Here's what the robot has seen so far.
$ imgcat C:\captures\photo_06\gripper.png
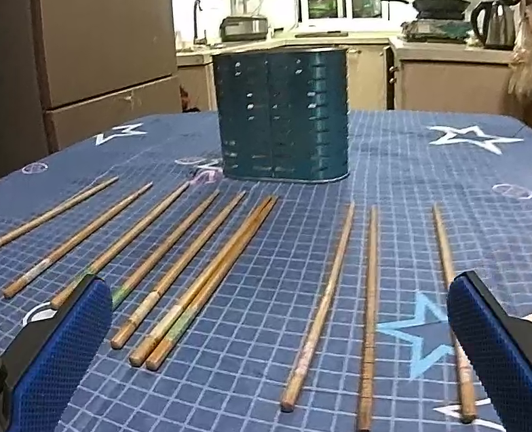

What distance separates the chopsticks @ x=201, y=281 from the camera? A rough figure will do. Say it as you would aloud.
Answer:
twenty-eight centimetres
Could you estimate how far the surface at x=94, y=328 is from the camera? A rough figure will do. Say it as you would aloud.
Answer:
ten centimetres
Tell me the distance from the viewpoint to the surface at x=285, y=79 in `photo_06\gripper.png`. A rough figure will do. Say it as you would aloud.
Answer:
forty centimetres
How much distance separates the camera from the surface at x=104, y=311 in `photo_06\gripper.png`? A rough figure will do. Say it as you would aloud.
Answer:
eleven centimetres
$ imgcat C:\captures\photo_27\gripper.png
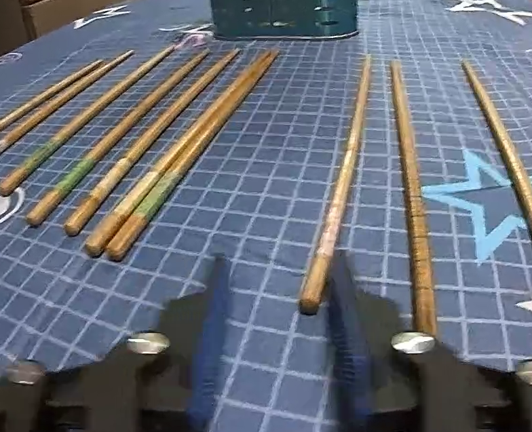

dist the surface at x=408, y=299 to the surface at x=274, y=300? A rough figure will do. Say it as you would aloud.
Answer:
four centimetres
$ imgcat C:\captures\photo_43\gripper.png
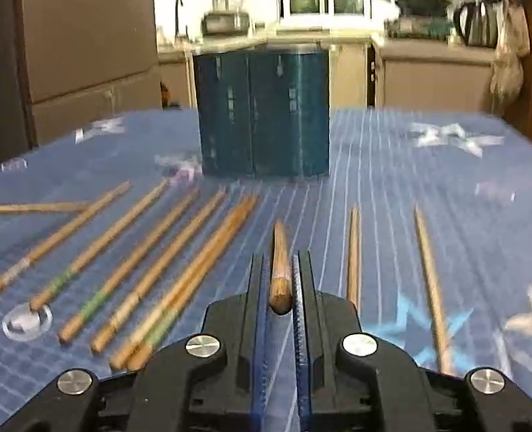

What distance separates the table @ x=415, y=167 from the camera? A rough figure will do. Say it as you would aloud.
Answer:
forty-six centimetres
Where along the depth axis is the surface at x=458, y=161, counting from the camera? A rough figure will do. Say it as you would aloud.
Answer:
forty-seven centimetres
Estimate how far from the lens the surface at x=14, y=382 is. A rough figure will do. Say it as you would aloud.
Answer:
nineteen centimetres
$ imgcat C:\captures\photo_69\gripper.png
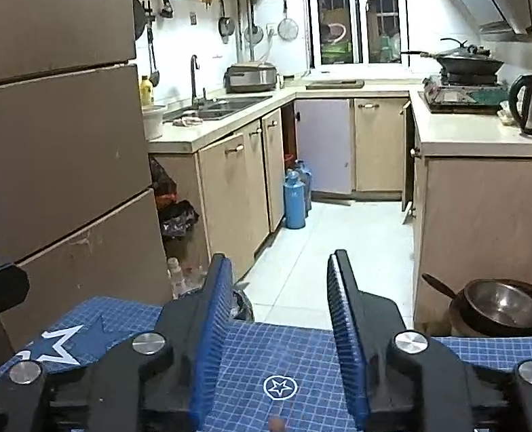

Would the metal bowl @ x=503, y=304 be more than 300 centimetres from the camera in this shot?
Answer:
nope
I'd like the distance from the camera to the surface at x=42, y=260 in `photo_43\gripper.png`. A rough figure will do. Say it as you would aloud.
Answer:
thirty-one centimetres
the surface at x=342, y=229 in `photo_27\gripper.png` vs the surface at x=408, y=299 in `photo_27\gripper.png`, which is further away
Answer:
the surface at x=342, y=229 in `photo_27\gripper.png`
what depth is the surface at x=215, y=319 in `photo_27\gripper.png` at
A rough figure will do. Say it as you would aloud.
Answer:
ten centimetres
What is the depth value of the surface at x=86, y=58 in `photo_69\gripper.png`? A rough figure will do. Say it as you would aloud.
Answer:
eighty-three centimetres
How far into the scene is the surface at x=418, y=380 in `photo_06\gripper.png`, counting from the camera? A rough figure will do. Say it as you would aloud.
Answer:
nineteen centimetres
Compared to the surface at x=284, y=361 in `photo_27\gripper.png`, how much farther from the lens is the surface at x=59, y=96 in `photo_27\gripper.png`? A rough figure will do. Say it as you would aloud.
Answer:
eighteen centimetres
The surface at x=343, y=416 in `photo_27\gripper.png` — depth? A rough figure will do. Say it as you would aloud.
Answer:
ten centimetres
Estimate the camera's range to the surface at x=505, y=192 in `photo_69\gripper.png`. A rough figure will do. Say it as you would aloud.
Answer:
one hundred nineteen centimetres
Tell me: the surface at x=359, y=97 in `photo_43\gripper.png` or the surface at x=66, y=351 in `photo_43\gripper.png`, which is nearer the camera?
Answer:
the surface at x=66, y=351 in `photo_43\gripper.png`
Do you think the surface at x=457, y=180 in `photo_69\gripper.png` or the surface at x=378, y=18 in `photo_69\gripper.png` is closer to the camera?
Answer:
the surface at x=457, y=180 in `photo_69\gripper.png`
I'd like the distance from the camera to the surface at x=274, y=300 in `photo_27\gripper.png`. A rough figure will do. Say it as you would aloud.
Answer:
thirteen centimetres
